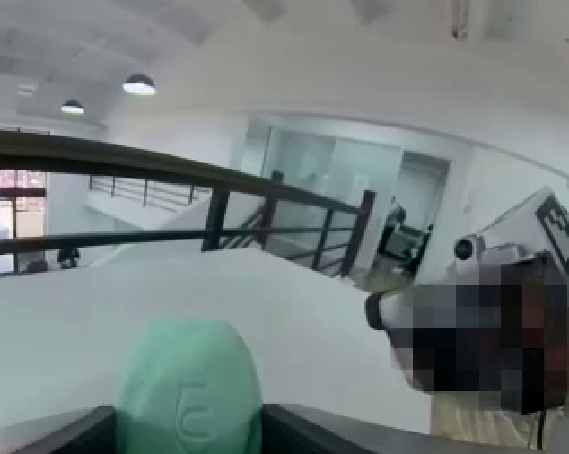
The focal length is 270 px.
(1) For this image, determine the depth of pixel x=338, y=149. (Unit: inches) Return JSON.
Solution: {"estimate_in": 241.1}
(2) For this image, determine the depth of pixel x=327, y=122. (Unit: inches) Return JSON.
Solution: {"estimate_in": 217.2}
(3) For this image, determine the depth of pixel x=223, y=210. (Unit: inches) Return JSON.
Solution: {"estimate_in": 40.7}
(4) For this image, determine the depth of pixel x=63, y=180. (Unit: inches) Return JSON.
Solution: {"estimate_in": 237.4}
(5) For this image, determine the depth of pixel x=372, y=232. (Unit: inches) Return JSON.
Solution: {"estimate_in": 230.5}
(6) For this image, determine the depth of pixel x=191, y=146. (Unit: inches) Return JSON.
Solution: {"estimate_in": 211.1}
